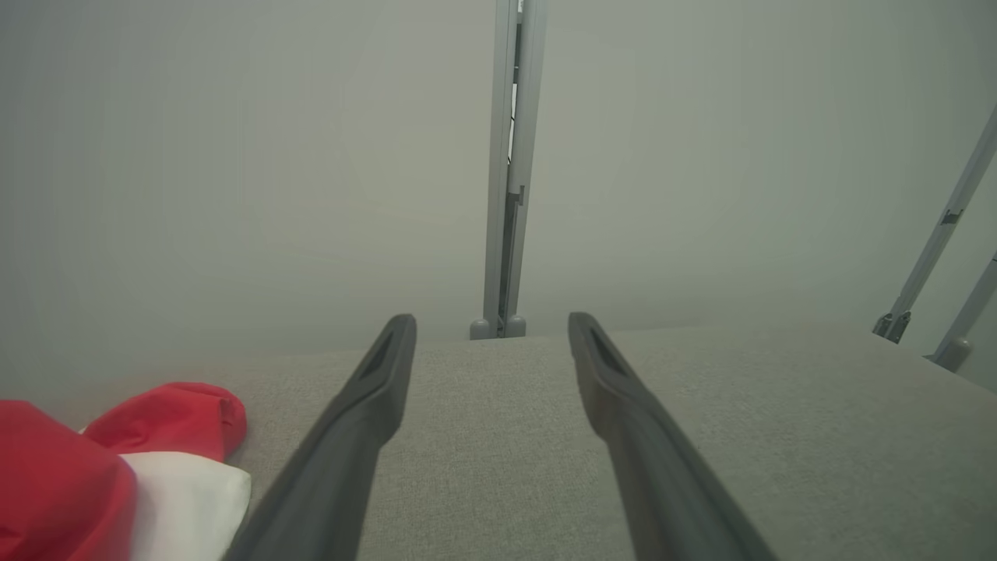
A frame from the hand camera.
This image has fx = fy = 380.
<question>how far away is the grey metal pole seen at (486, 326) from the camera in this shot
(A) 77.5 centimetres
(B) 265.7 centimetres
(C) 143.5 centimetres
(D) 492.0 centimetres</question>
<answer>(A) 77.5 centimetres</answer>
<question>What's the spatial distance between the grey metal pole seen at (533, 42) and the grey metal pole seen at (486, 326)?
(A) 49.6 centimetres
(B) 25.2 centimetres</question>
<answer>(A) 49.6 centimetres</answer>
